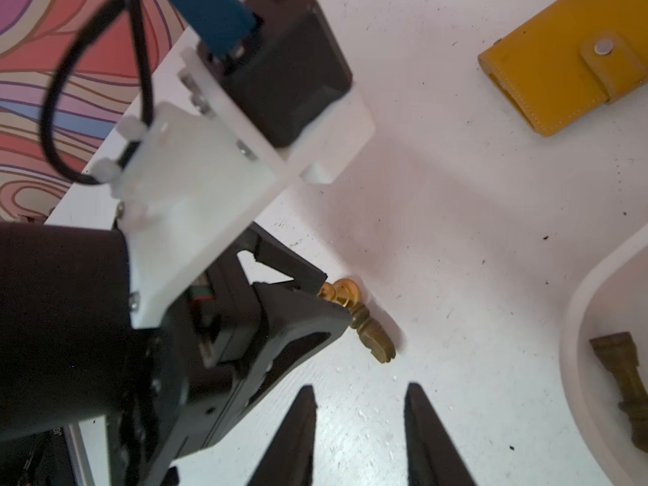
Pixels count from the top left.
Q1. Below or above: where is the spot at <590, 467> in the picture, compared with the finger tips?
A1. Below.

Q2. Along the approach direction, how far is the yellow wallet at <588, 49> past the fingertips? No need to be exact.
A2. 7 in.

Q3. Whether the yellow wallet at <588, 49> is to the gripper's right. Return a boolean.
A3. True

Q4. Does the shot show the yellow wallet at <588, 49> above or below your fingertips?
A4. Above.

